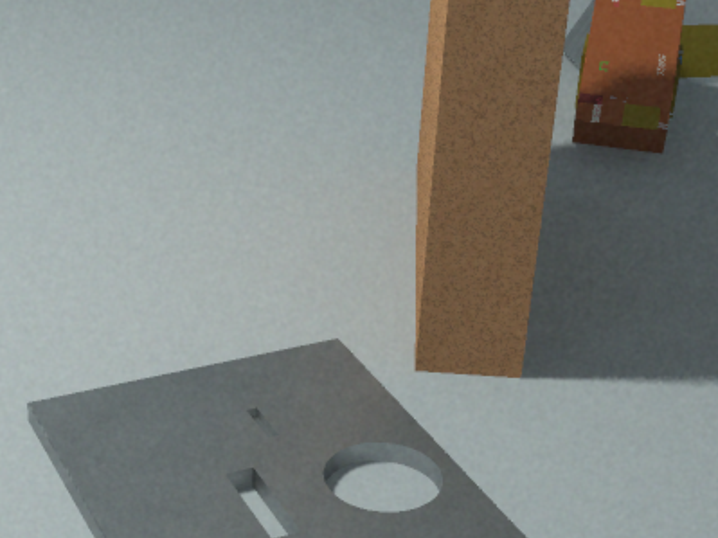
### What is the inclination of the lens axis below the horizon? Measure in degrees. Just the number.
28

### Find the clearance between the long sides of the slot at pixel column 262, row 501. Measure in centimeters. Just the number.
1.0

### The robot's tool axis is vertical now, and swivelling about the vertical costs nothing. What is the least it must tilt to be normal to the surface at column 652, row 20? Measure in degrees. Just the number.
34

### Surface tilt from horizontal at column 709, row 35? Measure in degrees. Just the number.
90

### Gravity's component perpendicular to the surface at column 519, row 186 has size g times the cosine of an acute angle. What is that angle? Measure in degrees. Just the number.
90

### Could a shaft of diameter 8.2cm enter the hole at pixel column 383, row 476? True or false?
False.

